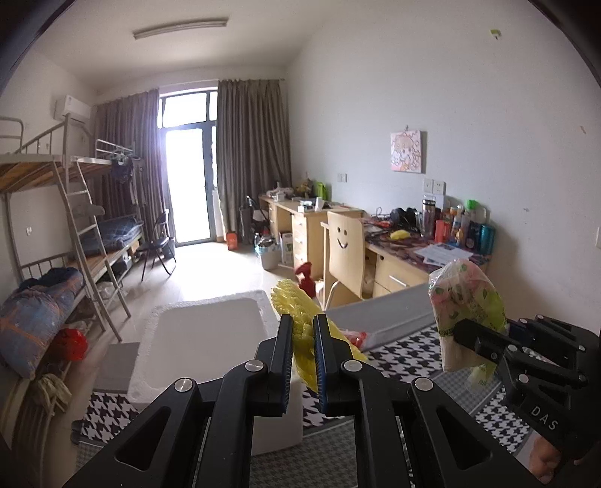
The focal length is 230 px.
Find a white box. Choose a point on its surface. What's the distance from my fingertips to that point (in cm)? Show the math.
Where the fingertips would meet: at (301, 321), depth ≈ 13.1 cm
White box: at (284, 236), depth ≈ 258.7 cm
Forward = object depth − fingertip depth = 258.7 − 13.1 = 245.6 cm
Right of the fingertips ≈ -19.4 cm
Down from the fingertips ≈ -31.8 cm
Total distance = √(forward² + right² + down²) = √(245.6² + (-19.4)² + (-31.8)²) = 248.4 cm
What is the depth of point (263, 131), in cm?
327.1
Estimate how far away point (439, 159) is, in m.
1.134
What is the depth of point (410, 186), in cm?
141.8
